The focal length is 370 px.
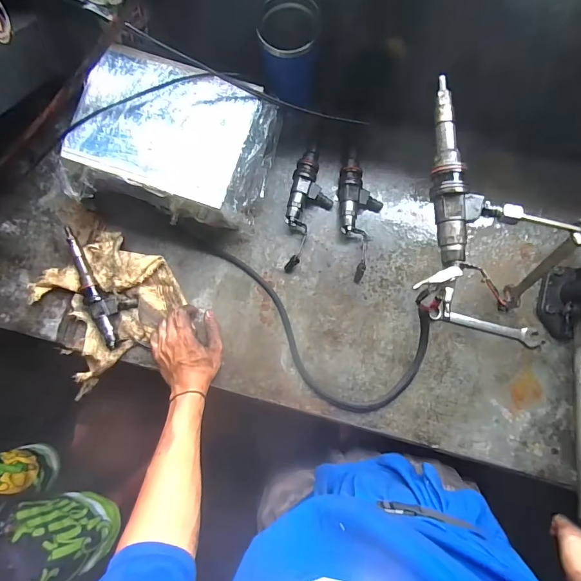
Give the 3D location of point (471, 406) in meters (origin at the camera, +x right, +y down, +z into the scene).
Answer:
(0.286, 0.184, 0.589)

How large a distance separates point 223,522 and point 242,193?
651mm

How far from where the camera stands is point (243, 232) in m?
0.612

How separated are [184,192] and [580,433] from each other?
0.623 metres

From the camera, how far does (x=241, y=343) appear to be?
0.614 metres

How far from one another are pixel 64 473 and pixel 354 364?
59.09 inches

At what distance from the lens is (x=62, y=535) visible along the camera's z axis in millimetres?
817

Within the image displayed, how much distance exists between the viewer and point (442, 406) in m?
0.587

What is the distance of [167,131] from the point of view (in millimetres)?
528

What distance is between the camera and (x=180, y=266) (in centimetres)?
63.5

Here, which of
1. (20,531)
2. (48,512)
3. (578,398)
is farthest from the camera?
(48,512)

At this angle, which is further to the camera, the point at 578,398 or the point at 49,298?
the point at 49,298

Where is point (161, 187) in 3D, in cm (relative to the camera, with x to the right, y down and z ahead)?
(-18.1, -14.6, 52.4)

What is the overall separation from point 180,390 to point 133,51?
0.500 m

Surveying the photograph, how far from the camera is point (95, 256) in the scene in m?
0.612

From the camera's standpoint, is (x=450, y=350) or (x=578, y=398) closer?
(x=578, y=398)

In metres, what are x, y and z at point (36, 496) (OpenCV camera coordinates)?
(-0.645, 0.522, 0.944)

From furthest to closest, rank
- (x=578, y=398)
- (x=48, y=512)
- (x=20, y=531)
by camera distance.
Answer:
(x=48, y=512) > (x=20, y=531) > (x=578, y=398)

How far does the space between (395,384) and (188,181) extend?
1.444 feet

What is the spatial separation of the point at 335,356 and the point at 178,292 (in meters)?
0.276

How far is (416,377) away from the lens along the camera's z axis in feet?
1.951

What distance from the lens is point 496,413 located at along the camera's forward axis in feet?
1.912

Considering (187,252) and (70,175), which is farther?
(187,252)
